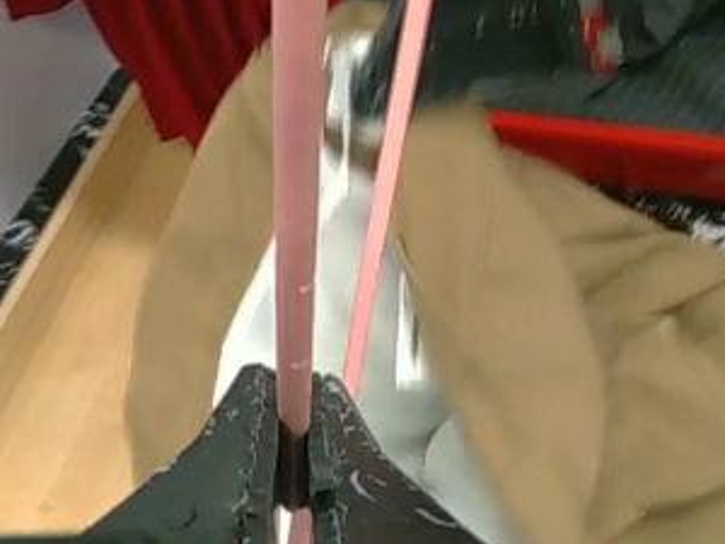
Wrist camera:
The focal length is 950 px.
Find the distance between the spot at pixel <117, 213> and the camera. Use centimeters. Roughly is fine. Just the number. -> 85
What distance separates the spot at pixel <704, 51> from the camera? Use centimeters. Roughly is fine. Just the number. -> 74
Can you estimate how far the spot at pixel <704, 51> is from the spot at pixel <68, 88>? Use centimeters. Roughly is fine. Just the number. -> 59
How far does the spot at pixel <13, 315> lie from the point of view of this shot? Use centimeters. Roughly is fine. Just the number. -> 76
